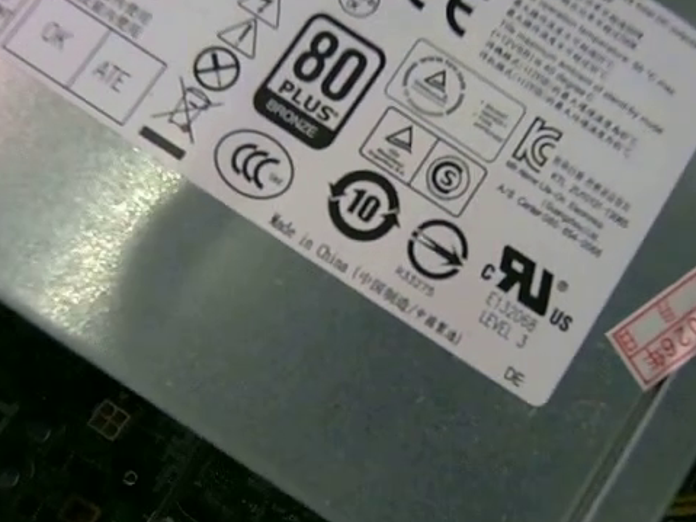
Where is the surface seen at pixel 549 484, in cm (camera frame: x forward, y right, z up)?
(5.4, 2.0, -2.2)

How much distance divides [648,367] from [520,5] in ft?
0.13

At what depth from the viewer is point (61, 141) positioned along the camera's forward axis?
0.06m

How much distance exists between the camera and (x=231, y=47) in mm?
58

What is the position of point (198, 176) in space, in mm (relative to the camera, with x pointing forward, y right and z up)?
(56, -14, 8)

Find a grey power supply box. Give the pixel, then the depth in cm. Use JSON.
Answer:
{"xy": [336, 390], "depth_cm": 5.4}

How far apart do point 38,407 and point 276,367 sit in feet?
0.56

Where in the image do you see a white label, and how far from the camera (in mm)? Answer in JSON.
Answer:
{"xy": [481, 99], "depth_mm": 59}

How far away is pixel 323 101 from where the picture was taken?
2.27 inches

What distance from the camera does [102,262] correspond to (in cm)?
5.5

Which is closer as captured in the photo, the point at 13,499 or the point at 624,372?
the point at 624,372

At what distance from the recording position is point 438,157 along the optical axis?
58mm

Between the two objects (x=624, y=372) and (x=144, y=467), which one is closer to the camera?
(x=624, y=372)

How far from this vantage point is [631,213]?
5.8cm

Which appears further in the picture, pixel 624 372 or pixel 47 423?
pixel 47 423

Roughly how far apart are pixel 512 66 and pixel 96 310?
48mm

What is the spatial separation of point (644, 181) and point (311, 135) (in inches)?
1.35

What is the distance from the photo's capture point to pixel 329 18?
0.193 ft

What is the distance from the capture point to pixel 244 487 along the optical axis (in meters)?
0.19
